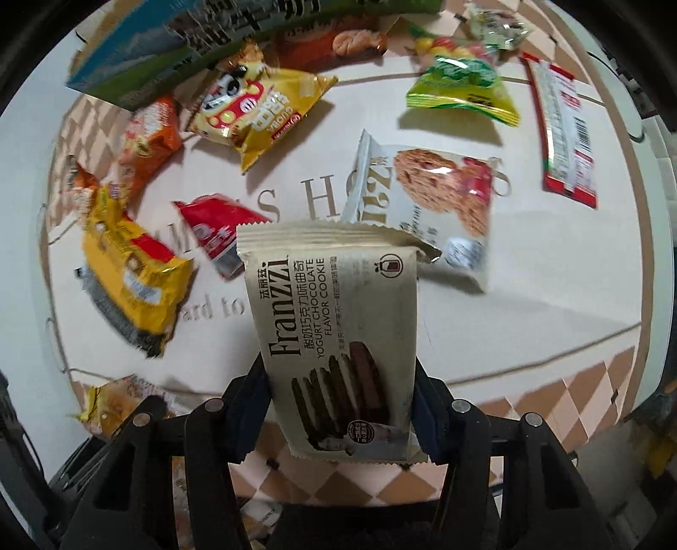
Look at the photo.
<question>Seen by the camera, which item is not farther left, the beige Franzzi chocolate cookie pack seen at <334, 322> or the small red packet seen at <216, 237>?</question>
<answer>the beige Franzzi chocolate cookie pack</answer>
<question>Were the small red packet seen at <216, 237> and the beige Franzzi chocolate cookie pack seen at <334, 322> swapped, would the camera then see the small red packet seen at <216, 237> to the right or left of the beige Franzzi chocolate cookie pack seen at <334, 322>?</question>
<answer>right</answer>
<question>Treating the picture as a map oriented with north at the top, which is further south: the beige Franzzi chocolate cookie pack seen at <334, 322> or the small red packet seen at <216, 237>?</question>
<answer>the beige Franzzi chocolate cookie pack</answer>
